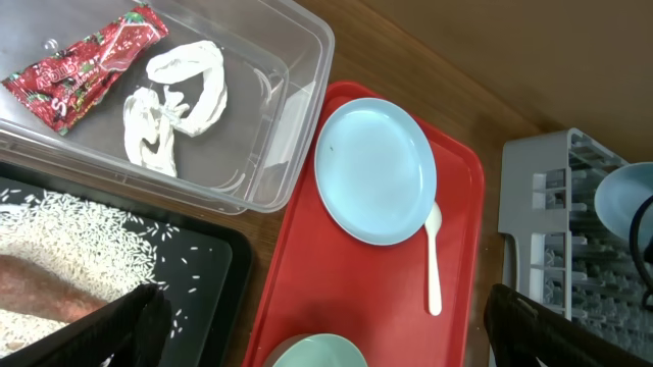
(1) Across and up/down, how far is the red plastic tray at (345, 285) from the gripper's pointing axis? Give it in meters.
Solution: Move 0.02 m right and 0.20 m down.
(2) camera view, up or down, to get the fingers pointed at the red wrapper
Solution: The answer is up.
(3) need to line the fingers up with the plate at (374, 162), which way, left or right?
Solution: The plate at (374, 162)? right.
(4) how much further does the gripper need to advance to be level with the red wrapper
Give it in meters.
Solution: 0.21 m.
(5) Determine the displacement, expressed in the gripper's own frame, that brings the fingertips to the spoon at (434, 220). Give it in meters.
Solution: The gripper should go 0.15 m right, 0.17 m down and 0.32 m forward.
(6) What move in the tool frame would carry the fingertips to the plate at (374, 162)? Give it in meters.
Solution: In the end effector's own frame, reaching the plate at (374, 162) takes a move of 0.06 m right, 0.09 m down and 0.33 m forward.
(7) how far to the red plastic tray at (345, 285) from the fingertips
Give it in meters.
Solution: It's 0.30 m.
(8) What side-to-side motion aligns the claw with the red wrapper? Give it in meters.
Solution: My estimate is 0.22 m left.
